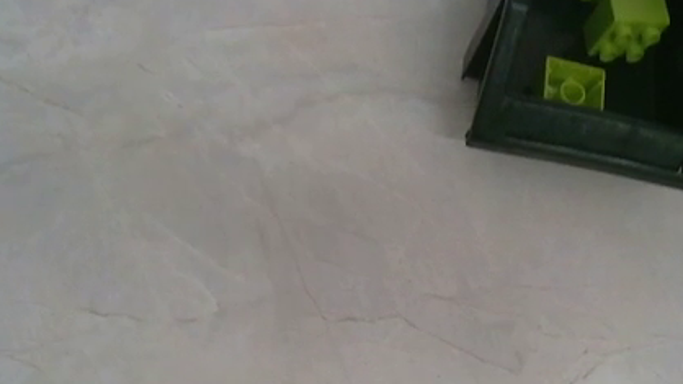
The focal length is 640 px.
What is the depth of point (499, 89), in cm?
28.2
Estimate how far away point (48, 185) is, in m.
0.291
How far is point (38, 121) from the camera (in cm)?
29.9
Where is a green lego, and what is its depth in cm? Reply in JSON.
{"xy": [628, 22], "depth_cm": 32.8}
